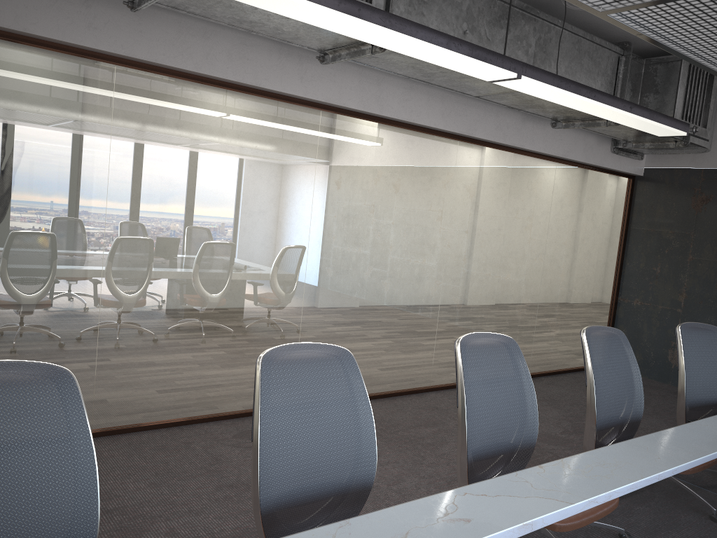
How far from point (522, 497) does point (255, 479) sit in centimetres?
89

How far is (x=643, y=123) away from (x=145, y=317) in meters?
3.66

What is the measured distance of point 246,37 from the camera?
4229 millimetres

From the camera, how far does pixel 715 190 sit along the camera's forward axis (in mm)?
6977

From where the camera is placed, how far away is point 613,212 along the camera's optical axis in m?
7.56

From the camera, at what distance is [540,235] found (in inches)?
265

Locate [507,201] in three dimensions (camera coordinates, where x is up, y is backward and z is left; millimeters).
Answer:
(688, -6320, -1514)

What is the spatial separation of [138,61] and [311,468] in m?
2.96

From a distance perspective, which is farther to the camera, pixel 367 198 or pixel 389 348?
pixel 389 348

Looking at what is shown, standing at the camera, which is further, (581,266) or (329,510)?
(581,266)

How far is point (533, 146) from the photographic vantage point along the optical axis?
6.26 metres

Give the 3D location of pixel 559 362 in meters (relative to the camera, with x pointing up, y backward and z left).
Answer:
(-1.10, -7.29, -2.36)

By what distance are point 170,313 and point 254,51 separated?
190 cm

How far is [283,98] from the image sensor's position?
4.57m

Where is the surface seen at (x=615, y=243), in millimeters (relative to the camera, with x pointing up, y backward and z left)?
(316, -7688, -3186)

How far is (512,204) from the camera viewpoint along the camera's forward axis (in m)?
6.38

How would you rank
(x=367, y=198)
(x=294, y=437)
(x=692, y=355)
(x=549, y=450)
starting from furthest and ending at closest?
(x=367, y=198), (x=549, y=450), (x=692, y=355), (x=294, y=437)

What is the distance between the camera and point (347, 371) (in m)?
2.21

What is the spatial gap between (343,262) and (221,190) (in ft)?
4.05

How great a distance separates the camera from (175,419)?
442cm

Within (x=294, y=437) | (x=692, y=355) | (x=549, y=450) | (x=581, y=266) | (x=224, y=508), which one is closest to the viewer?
(x=294, y=437)

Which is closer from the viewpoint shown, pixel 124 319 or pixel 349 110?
pixel 124 319

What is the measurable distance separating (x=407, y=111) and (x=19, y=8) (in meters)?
2.89
